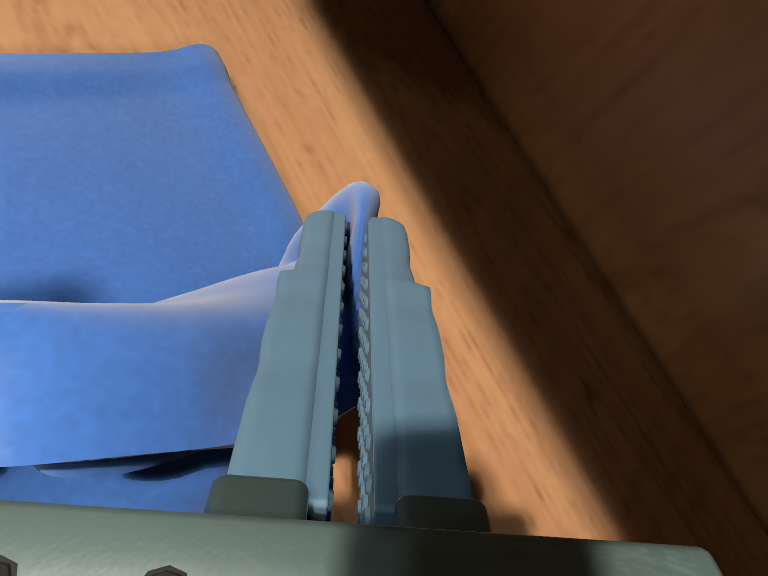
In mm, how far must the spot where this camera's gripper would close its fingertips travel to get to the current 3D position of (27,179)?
119

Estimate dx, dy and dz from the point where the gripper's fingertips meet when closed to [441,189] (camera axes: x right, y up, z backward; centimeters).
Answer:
(4.0, 4.0, -14.5)

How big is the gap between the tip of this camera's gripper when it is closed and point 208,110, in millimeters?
119

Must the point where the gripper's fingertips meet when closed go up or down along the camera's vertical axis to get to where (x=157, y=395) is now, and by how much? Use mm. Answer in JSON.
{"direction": "down", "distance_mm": 35}

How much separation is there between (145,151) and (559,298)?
0.22 metres

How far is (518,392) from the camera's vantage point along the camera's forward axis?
27.1 cm

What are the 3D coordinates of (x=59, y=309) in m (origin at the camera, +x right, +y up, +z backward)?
(-0.062, -0.004, -0.110)

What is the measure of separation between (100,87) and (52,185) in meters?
0.05

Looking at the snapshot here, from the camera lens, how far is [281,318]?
11.1 cm

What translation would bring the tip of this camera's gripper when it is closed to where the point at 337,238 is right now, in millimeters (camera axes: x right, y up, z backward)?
(-3, -1, 20)

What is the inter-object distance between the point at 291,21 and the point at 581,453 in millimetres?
271

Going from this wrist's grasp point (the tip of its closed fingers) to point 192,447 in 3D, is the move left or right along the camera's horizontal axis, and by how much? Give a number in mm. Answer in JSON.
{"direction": "left", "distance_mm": 30}

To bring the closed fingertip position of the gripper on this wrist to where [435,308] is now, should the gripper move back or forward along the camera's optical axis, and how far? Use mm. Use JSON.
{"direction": "forward", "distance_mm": 103}

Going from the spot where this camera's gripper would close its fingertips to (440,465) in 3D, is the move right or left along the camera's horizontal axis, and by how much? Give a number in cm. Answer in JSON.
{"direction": "right", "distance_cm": 1.7}

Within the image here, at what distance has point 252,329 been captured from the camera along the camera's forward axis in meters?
0.14

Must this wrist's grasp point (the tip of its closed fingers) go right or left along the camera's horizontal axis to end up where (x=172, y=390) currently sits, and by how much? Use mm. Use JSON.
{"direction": "left", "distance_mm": 34}

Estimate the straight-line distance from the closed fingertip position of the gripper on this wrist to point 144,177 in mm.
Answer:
100

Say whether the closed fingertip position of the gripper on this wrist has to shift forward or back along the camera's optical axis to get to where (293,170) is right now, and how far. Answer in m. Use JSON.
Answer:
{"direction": "forward", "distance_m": 0.101}

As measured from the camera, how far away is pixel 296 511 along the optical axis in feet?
0.23

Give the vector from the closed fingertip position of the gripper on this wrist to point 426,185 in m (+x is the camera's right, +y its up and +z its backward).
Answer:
(0.032, 0.041, -0.141)
